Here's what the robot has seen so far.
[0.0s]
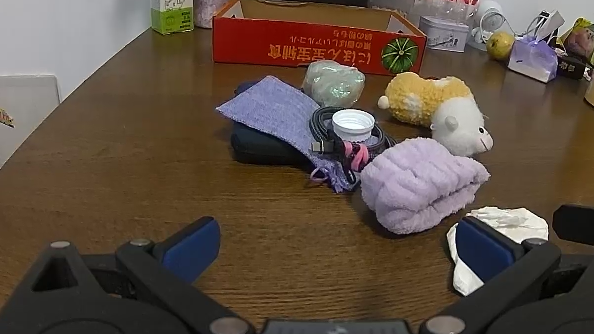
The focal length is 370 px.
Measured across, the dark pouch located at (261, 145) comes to 0.026 m.
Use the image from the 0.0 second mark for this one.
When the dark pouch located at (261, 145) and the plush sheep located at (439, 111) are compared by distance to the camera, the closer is the dark pouch.
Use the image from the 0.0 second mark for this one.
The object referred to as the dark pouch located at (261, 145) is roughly 0.066 m long.
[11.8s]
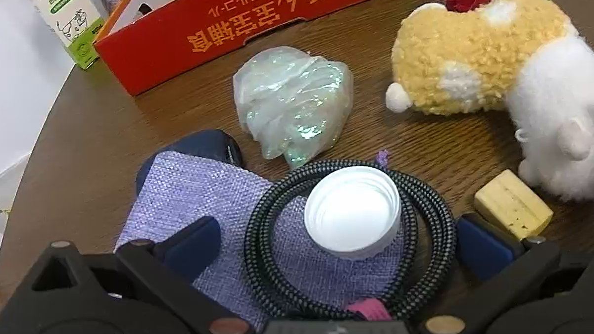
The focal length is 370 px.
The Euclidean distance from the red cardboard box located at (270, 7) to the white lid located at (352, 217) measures 0.228 m.
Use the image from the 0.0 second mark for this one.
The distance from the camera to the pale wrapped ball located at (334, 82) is 0.394 m.
